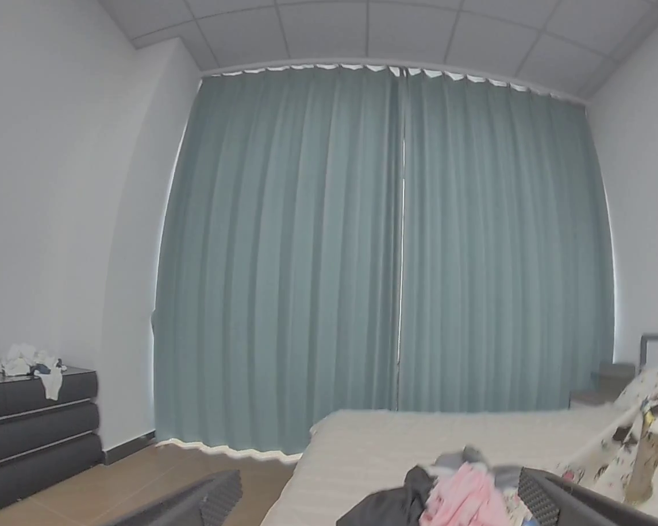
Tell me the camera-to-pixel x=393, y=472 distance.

Roughly 0.70 m

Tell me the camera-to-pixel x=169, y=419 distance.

Roughly 1.78 m

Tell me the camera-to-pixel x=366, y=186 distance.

Roughly 1.98 m

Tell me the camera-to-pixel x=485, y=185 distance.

Roughly 1.90 m

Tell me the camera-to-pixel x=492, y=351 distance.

Roughly 1.63 m

